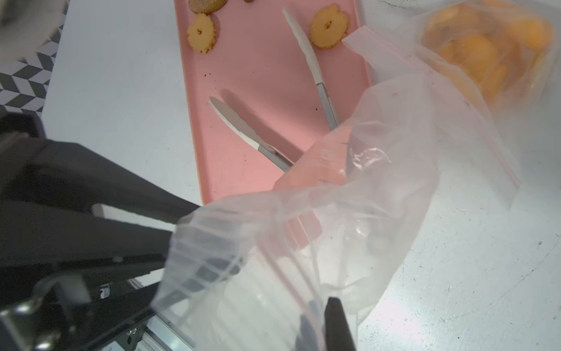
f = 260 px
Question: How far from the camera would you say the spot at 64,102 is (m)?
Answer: 0.444 meters

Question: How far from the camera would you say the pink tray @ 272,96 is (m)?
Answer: 0.287 meters

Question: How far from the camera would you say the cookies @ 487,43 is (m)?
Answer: 0.193 meters

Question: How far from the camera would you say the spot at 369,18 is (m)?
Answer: 0.246 meters

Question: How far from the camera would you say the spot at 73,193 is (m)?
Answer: 0.112 meters

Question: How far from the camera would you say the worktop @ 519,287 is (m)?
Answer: 0.195 meters

